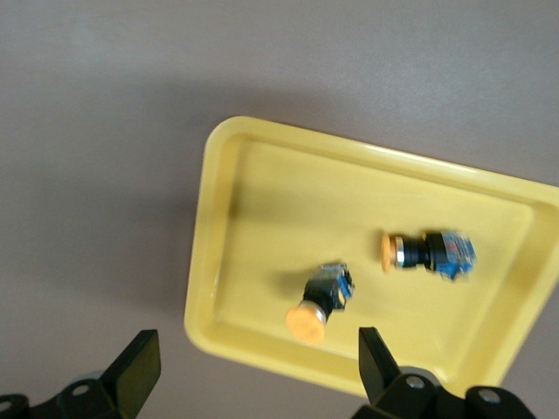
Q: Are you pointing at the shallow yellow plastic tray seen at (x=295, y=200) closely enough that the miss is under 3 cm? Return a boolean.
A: false
